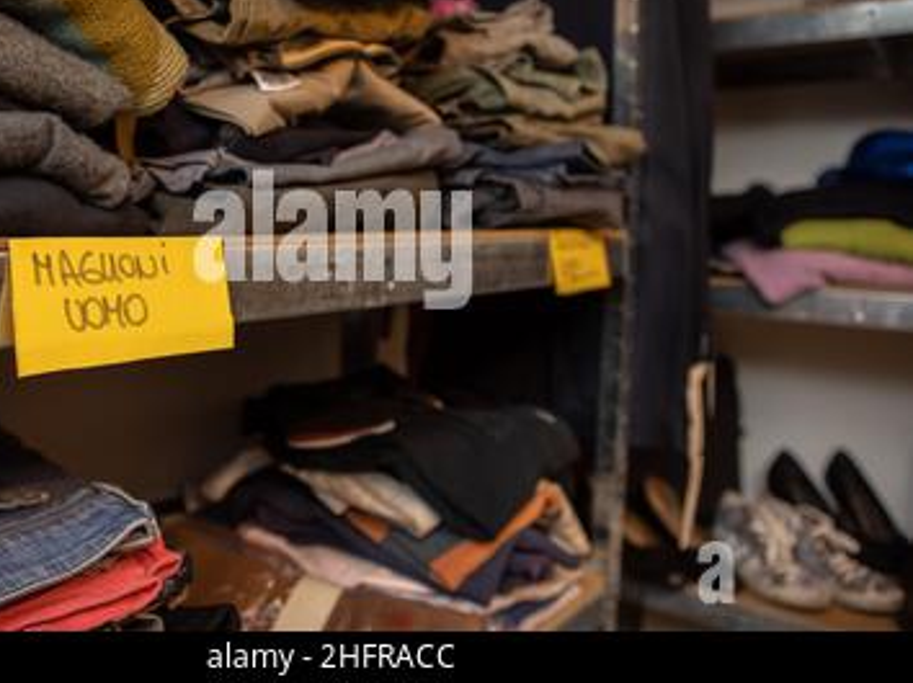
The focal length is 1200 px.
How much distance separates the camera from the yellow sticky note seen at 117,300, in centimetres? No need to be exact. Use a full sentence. From the lens, the yellow sticky note seen at 117,300 is about 86 centimetres away.
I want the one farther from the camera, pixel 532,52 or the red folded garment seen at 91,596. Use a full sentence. Given pixel 532,52 and the red folded garment seen at 91,596, the farther one from the lens is pixel 532,52.
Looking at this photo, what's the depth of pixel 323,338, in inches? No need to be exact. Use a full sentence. Pixel 323,338 sits 67 inches from the camera.
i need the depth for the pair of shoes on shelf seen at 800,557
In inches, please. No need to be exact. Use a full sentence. The z-distance from the camera to the pair of shoes on shelf seen at 800,557 is 62 inches.
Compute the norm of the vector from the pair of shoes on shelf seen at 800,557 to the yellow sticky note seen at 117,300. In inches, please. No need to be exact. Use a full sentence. Between the pair of shoes on shelf seen at 800,557 and the yellow sticky note seen at 117,300, the distance is 44 inches.
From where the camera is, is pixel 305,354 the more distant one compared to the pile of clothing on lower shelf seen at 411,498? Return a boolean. true
